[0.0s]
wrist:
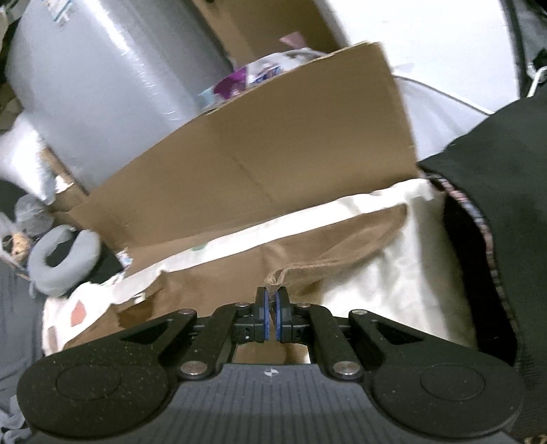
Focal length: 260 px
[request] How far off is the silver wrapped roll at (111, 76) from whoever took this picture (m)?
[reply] From the viewpoint of this photo, the silver wrapped roll at (111, 76) is 0.383 metres away.
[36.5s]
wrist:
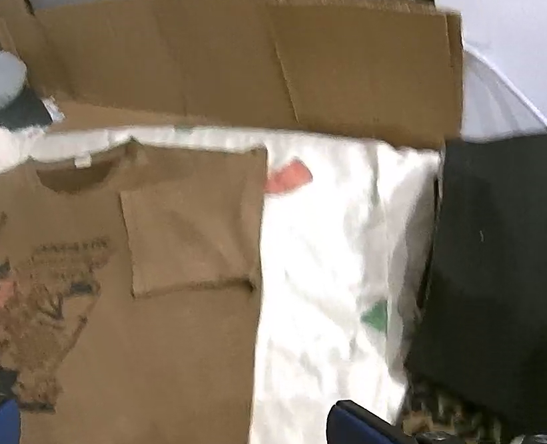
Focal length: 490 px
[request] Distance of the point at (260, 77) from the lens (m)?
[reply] The point at (260, 77) has a depth from the camera of 0.719 metres.
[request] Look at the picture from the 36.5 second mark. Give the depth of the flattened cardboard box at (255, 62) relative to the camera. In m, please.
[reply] Along the camera's viewing axis, the flattened cardboard box at (255, 62) is 0.702 metres out.
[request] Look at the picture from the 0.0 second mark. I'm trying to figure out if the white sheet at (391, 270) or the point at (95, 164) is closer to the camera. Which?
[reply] In the depth comparison of the white sheet at (391, 270) and the point at (95, 164), the closer one is the white sheet at (391, 270).
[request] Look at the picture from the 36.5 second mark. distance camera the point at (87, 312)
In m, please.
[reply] The camera sees the point at (87, 312) at a depth of 0.521 metres.
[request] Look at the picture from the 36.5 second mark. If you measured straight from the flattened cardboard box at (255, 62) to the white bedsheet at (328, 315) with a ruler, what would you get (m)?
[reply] The vector from the flattened cardboard box at (255, 62) to the white bedsheet at (328, 315) has a length of 0.398 metres.
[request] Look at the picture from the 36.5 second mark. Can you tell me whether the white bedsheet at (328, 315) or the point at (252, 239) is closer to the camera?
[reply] In the depth comparison of the white bedsheet at (328, 315) and the point at (252, 239), the closer one is the white bedsheet at (328, 315).
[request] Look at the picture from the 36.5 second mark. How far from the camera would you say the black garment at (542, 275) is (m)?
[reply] From the lens, the black garment at (542, 275) is about 0.363 metres away.
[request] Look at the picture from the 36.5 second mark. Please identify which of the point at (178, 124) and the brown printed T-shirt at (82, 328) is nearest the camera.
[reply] Looking at the point at (178, 124) and the brown printed T-shirt at (82, 328), what sits nearer the lens is the brown printed T-shirt at (82, 328).
